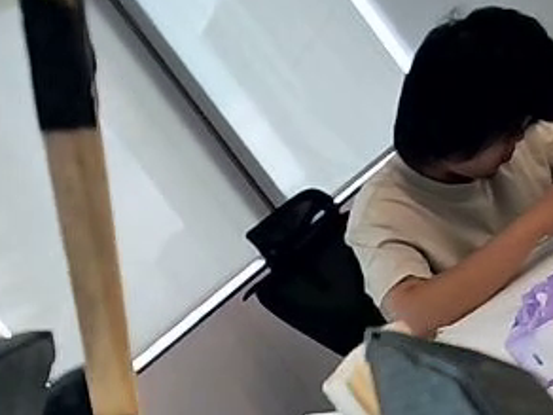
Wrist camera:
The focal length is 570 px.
Q: Guess how far the surface at (527, 332) is from the lens. Give it in cm.
A: 61.0 cm.
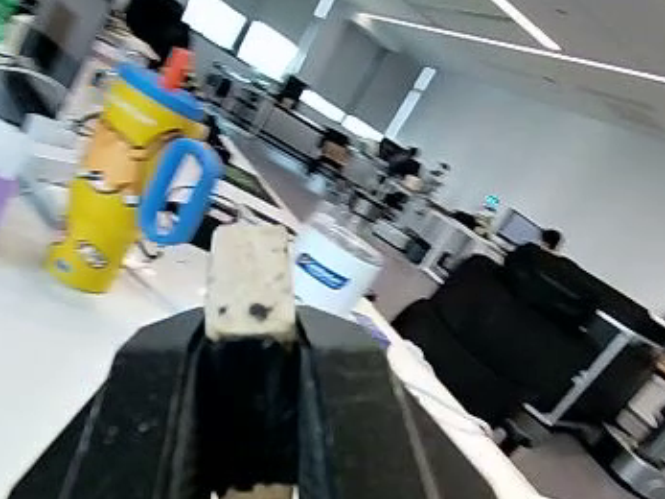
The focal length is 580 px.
Q: Guess how far the surface at (115, 75) is from the lens. Give it in cm.
A: 48.9 cm.
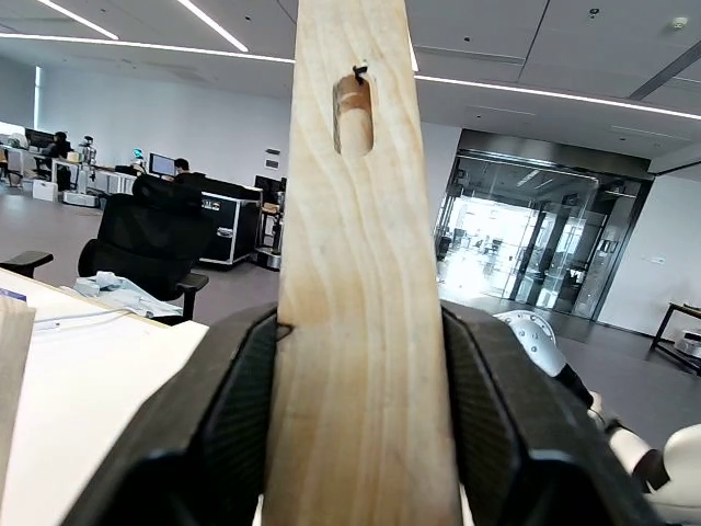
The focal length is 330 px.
Q: Guess how far the surface at (471, 364) is from the lens. Give it in cm.
A: 6.5 cm.
